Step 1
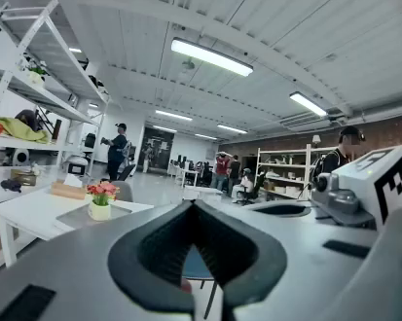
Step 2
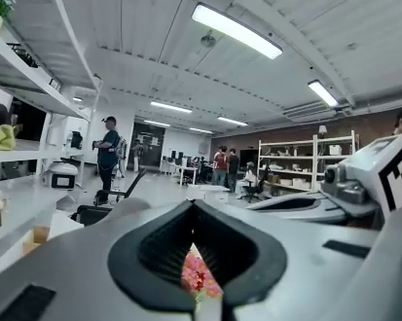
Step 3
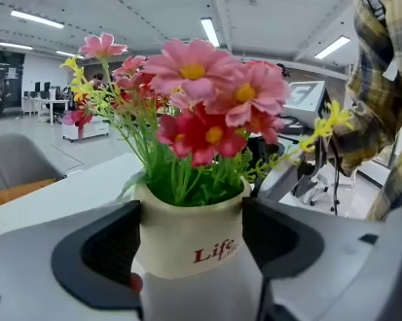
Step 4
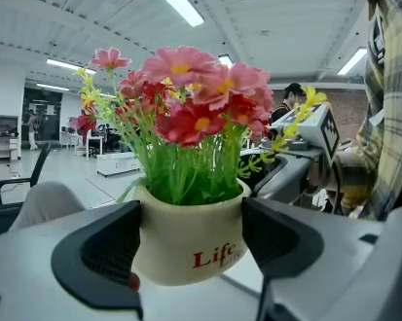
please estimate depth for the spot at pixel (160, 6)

1.52 meters.

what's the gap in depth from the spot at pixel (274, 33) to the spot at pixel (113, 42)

Close to 0.51 meters.

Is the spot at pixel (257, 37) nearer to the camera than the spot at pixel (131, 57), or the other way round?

The spot at pixel (257, 37) is in front.

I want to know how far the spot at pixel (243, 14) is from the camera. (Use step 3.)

1.92 meters from the camera.

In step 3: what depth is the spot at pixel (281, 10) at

The camera is 1.59 meters from the spot at pixel (281, 10).

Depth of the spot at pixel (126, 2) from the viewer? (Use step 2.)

Somewhere near 1.02 meters.

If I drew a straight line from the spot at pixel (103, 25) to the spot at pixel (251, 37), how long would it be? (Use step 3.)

3.84 meters or so.

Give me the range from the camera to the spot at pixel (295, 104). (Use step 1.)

Its depth is about 3.14 meters.

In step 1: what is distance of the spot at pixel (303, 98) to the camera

Looks like 2.23 meters.

